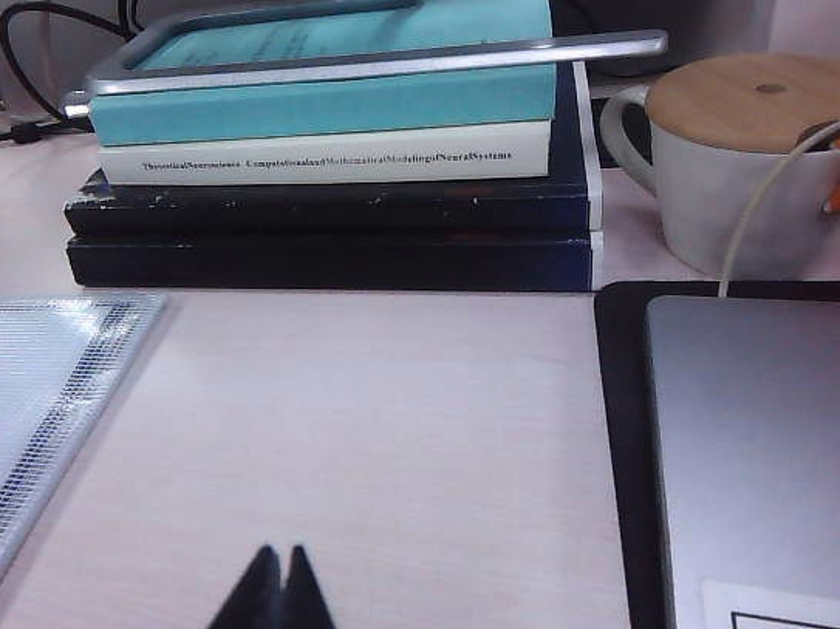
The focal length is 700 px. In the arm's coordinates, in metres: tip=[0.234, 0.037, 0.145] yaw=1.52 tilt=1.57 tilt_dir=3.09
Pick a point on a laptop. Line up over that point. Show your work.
Laptop: pixel (749, 456)
Where the gripper would land: below the picture
Offset right in the picture ~ 0.120 m
Offset up in the picture ~ 0.105 m
Picture right, in the arm's axes = (cos(yaw), sin(yaw)) = (cos(1.52), sin(1.52)) = (0.051, 0.999)
Picture up, in the arm's axes = (-sin(yaw), cos(yaw)) = (-0.999, 0.051)
Move = offset right * picture right + offset up * picture up = 0.120 * (0.051, 0.999) + 0.105 * (-0.999, 0.051) = (-0.099, 0.125) m
New position = tip + move = (0.234, 0.037) + (-0.099, 0.125) = (0.135, 0.162) m
Distance to move = sqrt((-0.099)**2 + 0.125**2) = 0.159 m
Lined up before moving (within 0.02 m)? 0.159 >= 0.02, so no
